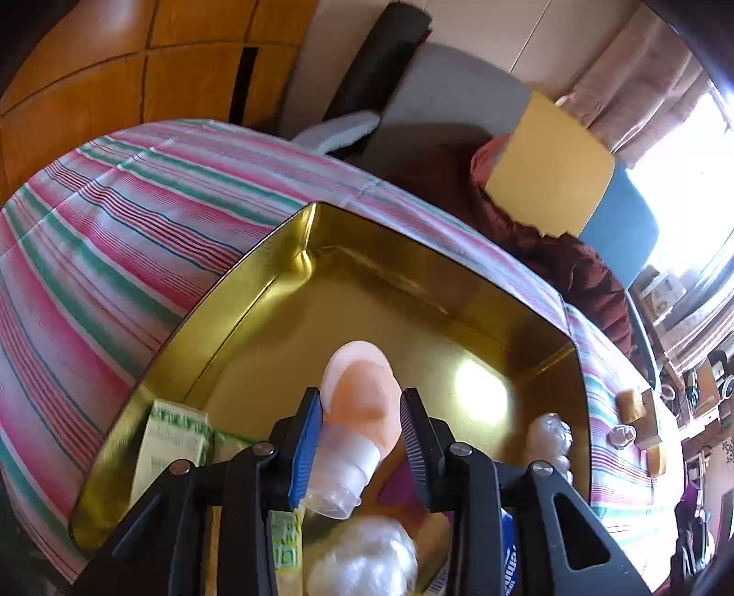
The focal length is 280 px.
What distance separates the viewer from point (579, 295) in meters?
0.518

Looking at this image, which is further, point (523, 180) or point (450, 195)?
point (523, 180)

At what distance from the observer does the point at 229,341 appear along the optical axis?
17.1 cm

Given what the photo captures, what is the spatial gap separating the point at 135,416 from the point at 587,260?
0.738m

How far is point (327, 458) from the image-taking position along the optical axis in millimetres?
112

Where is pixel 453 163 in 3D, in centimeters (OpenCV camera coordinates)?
(23.0, -39.0, 59.7)

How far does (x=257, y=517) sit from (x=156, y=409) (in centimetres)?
9.2

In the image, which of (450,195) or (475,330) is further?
(450,195)

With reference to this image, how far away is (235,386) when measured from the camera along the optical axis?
0.157m

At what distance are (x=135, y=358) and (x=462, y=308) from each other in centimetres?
26.2

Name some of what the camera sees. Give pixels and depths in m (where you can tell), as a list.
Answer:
- purple scrap [397,486]: 0.140 m
- white wad [367,564]
- peach bottle [363,404]: 0.132 m
- clear wrapped ball [548,436]
- gold tin [257,294]: 0.191 m
- green-and-white carton [170,436]: 0.101 m

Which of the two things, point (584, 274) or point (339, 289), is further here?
point (584, 274)

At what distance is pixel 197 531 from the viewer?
49 millimetres

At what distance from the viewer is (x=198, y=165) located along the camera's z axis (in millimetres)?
279

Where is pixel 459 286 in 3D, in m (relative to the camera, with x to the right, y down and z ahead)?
(0.084, -0.029, 0.228)

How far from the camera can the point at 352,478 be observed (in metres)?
0.110

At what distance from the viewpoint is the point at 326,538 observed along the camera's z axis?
12.2cm

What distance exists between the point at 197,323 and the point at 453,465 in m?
0.132
